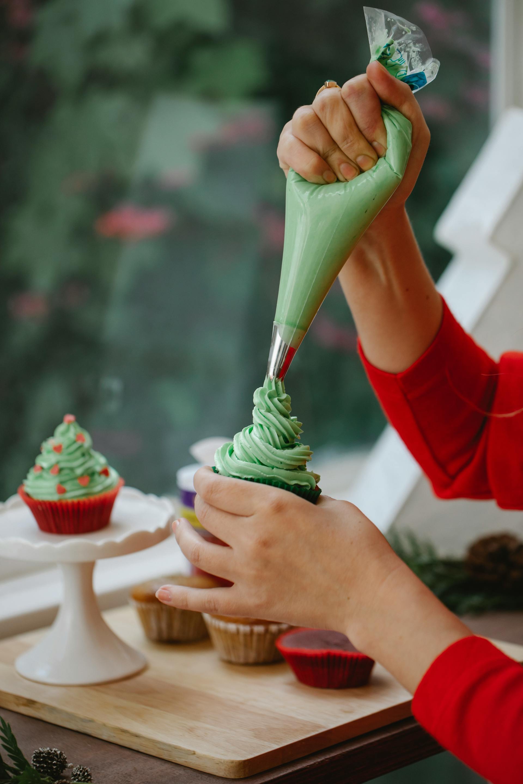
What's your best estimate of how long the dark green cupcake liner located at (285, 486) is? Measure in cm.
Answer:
7.1 cm
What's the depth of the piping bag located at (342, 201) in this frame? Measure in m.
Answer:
0.795 m
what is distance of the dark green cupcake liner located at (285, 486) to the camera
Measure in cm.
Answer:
78.5 cm
